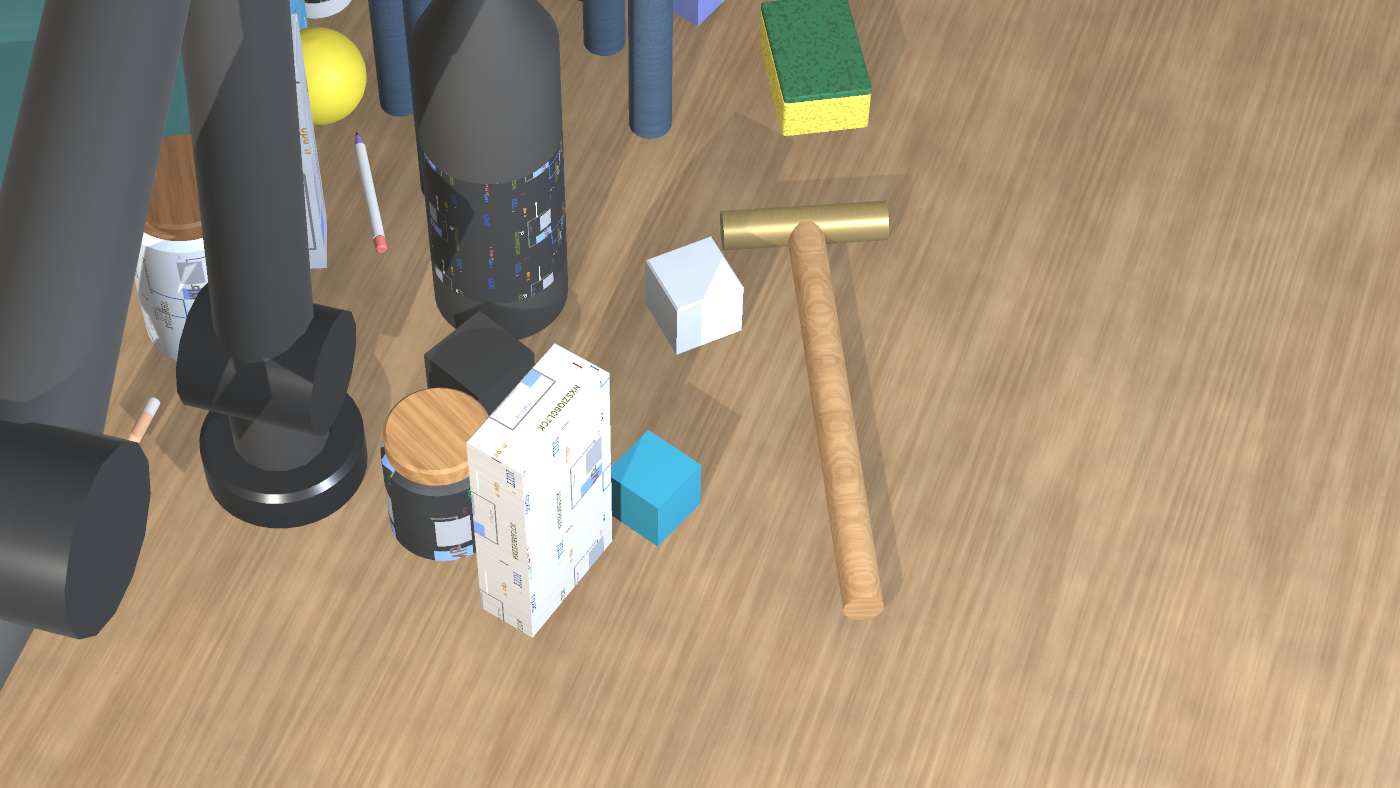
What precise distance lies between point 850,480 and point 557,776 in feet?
0.858

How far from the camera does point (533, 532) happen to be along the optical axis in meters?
1.536

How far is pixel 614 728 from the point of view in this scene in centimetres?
158.1

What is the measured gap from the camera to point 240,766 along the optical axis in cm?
156.2

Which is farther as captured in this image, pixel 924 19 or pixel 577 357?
pixel 924 19

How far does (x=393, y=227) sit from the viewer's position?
5.930 feet

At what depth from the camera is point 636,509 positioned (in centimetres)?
164.4

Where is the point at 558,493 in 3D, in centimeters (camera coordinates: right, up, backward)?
(-8.1, -5.7, -154.1)

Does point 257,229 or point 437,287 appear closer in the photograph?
point 257,229

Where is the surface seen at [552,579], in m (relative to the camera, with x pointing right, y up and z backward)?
(-0.087, -0.110, -1.599)

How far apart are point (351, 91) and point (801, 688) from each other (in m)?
0.532

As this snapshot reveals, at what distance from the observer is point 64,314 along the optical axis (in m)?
1.038

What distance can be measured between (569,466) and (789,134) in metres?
0.413

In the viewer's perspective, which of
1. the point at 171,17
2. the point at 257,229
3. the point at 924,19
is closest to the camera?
the point at 171,17

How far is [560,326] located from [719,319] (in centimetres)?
10.6

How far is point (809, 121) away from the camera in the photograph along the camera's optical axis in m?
1.852

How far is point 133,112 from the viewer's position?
3.591 ft
